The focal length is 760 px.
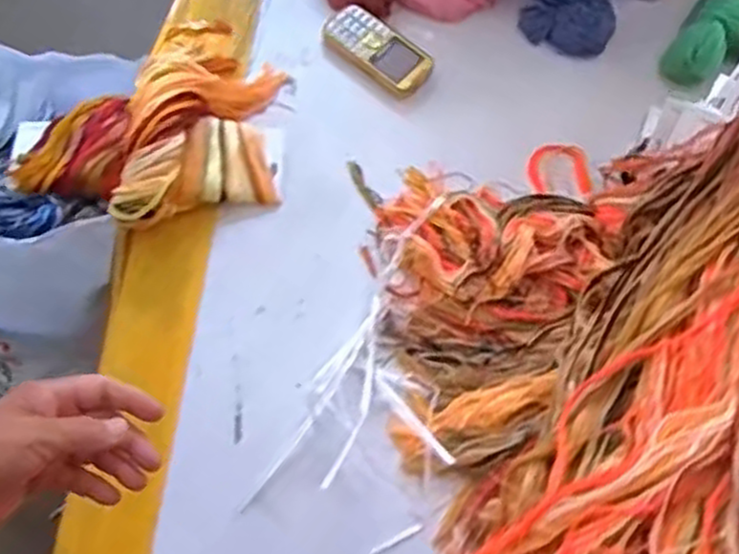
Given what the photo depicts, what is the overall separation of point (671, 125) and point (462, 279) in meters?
0.234

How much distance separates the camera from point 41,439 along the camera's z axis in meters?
0.422

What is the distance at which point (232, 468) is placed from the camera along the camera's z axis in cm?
67.9

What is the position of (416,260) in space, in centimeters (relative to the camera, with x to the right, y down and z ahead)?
(4.4, -1.7, 73.4)

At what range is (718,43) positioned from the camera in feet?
2.605

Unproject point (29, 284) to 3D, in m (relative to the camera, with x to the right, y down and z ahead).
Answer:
(-0.390, 0.008, 0.855)

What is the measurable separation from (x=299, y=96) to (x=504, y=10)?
25.7 cm

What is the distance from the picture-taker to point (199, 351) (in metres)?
0.713

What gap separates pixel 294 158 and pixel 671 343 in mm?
398

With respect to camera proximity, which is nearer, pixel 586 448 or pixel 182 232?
pixel 586 448

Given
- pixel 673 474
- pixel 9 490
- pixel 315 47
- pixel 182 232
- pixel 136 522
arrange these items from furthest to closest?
pixel 315 47, pixel 182 232, pixel 136 522, pixel 673 474, pixel 9 490

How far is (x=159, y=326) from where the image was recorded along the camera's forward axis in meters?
0.717

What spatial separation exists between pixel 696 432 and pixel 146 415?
35.3 centimetres

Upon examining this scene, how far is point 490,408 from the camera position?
2.266ft

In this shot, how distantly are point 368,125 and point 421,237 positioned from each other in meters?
0.138

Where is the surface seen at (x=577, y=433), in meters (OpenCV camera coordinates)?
(0.149, 0.111, 0.575)

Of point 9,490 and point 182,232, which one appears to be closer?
point 9,490

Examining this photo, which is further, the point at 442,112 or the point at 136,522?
the point at 442,112

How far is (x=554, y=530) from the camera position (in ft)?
1.805

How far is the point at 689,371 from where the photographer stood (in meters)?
0.535

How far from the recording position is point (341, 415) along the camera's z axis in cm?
68.3

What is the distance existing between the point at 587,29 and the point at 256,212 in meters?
0.406

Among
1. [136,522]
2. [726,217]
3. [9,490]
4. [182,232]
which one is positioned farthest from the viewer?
[182,232]
